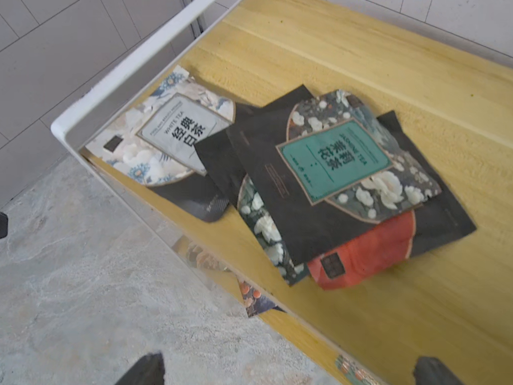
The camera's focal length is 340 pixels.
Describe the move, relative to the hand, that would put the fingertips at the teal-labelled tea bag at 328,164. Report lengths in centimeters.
Right by 1.9 centimetres; up by 1.8 centimetres; forward by 9.2 centimetres.
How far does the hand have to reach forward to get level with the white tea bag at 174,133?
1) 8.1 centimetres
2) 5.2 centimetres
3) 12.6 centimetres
3
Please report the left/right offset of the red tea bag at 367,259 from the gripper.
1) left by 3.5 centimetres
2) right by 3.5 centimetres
2
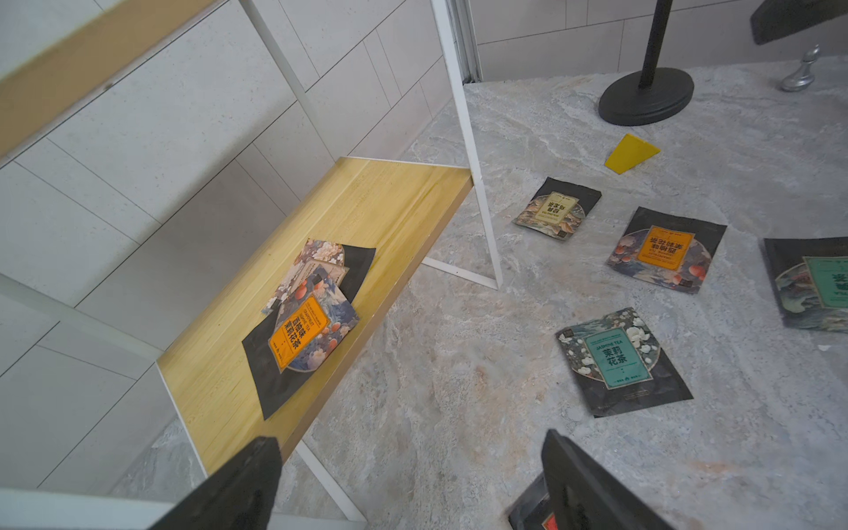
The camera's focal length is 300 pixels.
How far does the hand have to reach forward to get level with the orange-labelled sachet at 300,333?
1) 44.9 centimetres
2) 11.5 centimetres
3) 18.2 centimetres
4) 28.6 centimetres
2
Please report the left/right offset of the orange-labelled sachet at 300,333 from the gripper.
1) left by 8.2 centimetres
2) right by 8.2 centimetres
1
